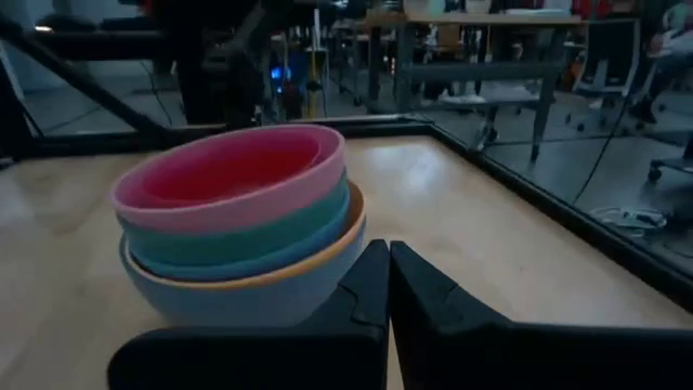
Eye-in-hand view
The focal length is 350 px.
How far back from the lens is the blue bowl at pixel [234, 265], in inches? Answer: ~7.7in
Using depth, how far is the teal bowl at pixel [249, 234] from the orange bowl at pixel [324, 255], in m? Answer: ~0.046m
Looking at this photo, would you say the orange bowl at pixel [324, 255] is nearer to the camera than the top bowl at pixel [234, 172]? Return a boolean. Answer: true
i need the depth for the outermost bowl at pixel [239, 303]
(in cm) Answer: ~20.3cm
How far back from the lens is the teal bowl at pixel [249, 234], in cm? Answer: ~19.1cm
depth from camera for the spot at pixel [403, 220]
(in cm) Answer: ~39.2cm
